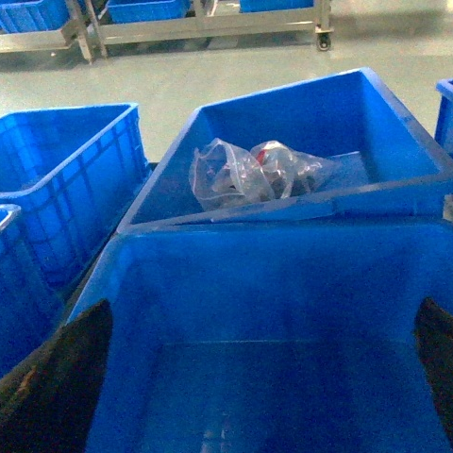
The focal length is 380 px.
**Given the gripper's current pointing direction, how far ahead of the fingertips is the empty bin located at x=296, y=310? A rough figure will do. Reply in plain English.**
Depth-wise, along the approach, the empty bin located at x=296, y=310 lies in front of the fingers by 9in.

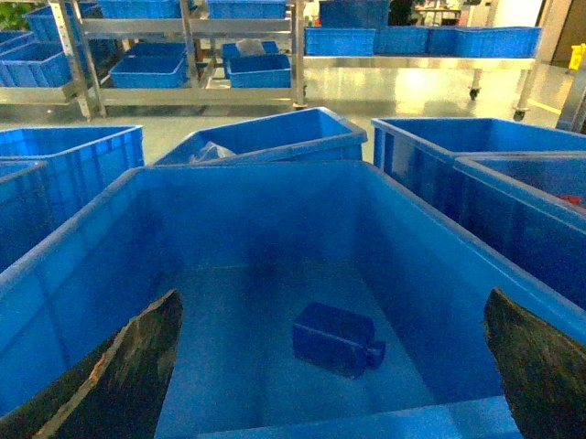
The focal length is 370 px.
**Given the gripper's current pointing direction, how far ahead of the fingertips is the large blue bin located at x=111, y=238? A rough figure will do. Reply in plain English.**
Depth-wise, along the approach, the large blue bin located at x=111, y=238 lies in front of the fingers by 10in.

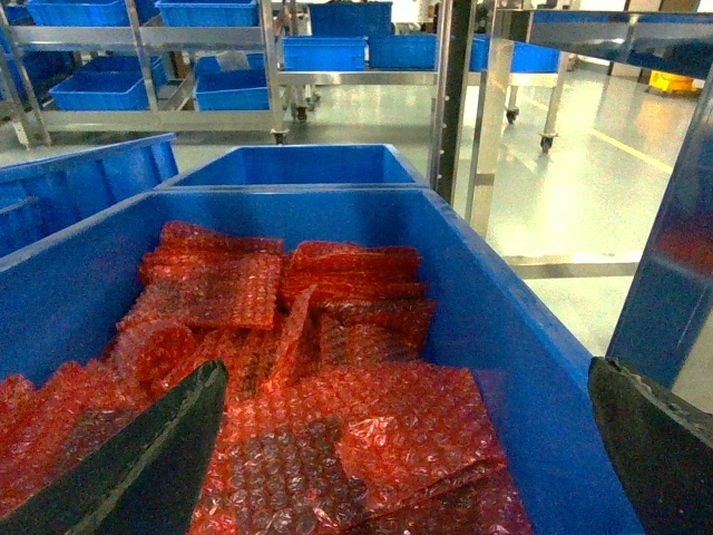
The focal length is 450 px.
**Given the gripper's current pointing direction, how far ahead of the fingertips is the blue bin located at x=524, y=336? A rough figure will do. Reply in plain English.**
Depth-wise, along the approach, the blue bin located at x=524, y=336 lies in front of the fingers by 4in.

